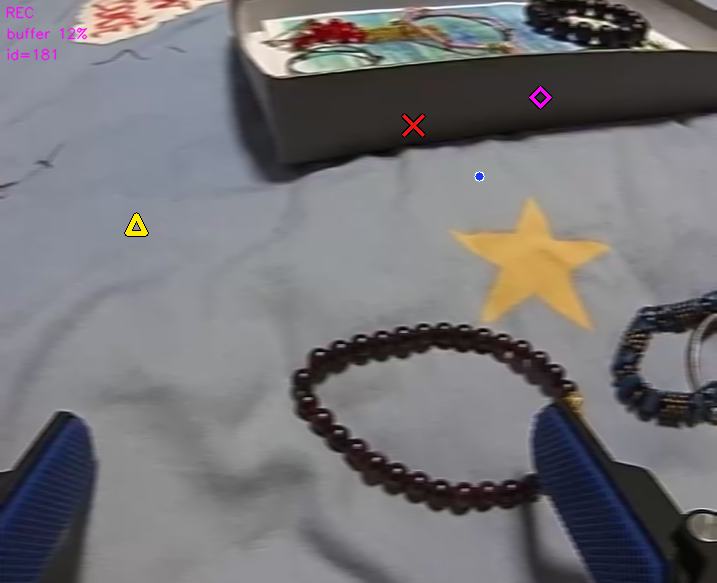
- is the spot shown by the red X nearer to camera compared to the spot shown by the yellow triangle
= No.
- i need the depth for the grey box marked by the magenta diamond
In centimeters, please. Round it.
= 21
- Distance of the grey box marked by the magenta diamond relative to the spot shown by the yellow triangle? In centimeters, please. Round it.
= 16
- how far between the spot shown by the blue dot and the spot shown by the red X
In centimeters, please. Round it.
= 3
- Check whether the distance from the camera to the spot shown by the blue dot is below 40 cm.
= Yes.
